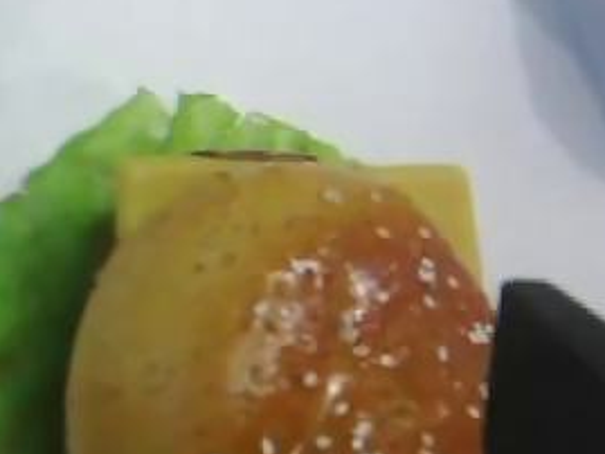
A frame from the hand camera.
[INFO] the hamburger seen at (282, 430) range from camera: 0.168 m
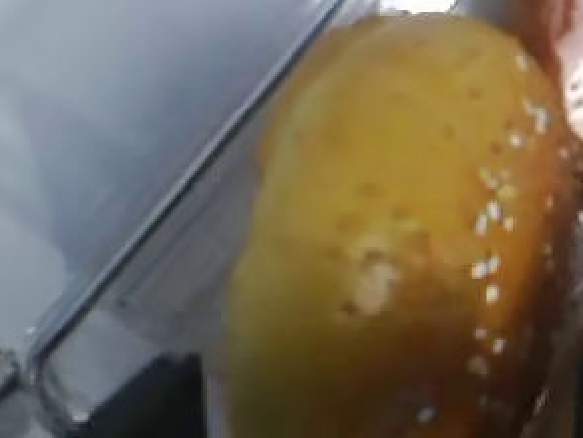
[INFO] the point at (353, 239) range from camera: 0.117 m
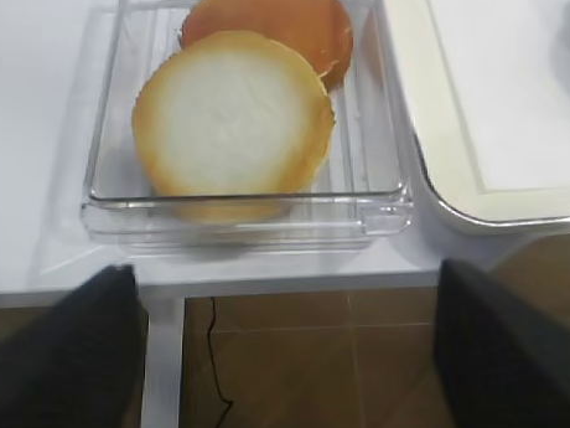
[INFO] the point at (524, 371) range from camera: 0.084 m
